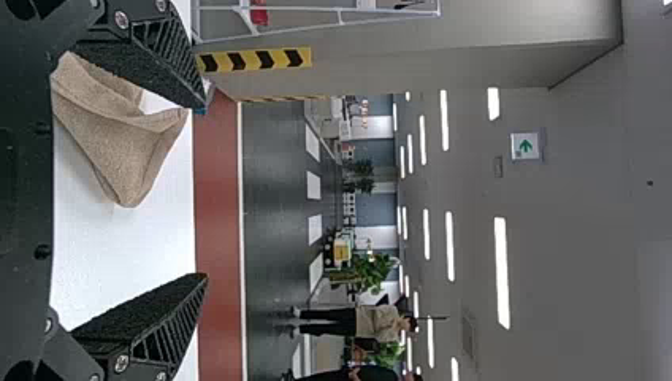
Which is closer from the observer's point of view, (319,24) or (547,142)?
(319,24)

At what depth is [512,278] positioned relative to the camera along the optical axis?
12.214 feet

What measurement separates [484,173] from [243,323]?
11.175ft

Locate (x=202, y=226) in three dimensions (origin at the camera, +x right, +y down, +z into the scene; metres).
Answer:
(-0.962, 0.257, 2.375)

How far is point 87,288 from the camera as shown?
0.38 metres

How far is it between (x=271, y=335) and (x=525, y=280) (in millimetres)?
2857

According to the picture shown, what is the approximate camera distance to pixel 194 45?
2.23m

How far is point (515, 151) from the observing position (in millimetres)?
2980

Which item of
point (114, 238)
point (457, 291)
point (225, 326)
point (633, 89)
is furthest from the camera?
point (457, 291)

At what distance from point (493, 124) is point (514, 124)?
0.56 meters

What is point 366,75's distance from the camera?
8.258 ft

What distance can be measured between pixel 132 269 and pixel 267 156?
12.251ft

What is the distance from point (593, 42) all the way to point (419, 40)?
1.05 meters

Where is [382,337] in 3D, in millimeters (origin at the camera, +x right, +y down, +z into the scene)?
(587, 2096, 4852)

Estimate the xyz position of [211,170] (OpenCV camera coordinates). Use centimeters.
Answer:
(-96.5, -13.7, 255.9)

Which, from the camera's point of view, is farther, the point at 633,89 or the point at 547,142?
the point at 547,142

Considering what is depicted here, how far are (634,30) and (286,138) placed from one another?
4.04 m

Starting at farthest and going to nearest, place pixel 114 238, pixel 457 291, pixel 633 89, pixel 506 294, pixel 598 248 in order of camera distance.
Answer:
1. pixel 457 291
2. pixel 506 294
3. pixel 598 248
4. pixel 633 89
5. pixel 114 238

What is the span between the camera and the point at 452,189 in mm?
6127

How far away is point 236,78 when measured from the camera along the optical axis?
2.52m

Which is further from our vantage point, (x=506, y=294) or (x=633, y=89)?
(x=506, y=294)

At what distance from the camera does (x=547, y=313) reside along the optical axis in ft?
9.93

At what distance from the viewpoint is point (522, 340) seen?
3546mm
